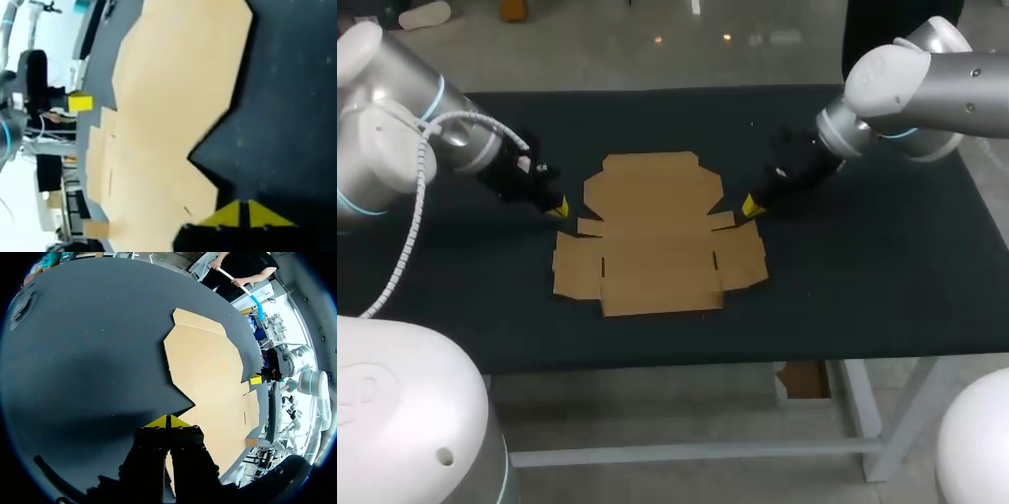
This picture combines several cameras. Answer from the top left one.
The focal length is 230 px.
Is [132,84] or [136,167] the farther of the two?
[132,84]

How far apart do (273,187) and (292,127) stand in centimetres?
3.1

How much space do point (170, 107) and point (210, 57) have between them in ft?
0.191

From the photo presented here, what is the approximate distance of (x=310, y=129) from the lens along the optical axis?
0.286 feet

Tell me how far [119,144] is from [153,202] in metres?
0.123

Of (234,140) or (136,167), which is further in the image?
(136,167)

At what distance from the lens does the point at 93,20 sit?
1194 mm

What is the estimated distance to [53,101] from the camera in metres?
0.353

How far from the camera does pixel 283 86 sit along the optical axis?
0.102m

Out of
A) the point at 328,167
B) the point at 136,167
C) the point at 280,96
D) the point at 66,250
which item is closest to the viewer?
the point at 328,167

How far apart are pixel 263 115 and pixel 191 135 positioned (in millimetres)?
62

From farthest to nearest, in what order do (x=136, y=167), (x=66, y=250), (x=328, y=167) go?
1. (x=66, y=250)
2. (x=136, y=167)
3. (x=328, y=167)

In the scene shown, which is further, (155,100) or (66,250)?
(66,250)

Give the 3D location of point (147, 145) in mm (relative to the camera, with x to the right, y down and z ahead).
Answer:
(-22, 19, 231)

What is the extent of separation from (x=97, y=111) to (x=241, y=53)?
39.1 centimetres

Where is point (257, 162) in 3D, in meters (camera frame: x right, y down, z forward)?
(0.045, 0.019, 0.113)

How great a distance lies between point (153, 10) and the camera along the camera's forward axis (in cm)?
27.3

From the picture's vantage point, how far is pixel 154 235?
8.29 inches

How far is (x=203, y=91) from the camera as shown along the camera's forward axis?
156mm

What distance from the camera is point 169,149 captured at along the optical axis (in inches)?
7.51

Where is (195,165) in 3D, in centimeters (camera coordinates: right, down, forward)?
(1.8, 2.7, 15.9)

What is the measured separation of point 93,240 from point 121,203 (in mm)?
2811

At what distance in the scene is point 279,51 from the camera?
0.346 feet
